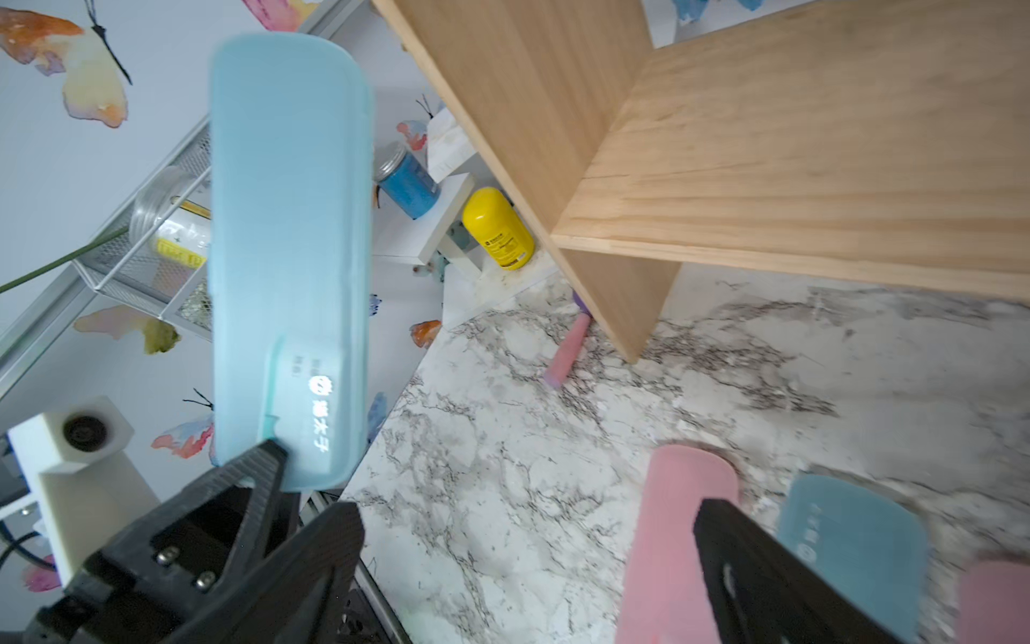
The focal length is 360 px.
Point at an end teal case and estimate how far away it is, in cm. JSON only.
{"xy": [291, 97], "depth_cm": 17.4}
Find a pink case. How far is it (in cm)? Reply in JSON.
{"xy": [667, 609], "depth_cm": 29.9}
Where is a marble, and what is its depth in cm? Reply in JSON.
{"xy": [863, 383], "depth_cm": 30.3}
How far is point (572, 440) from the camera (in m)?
0.417
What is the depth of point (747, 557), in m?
0.082
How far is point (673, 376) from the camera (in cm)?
39.2
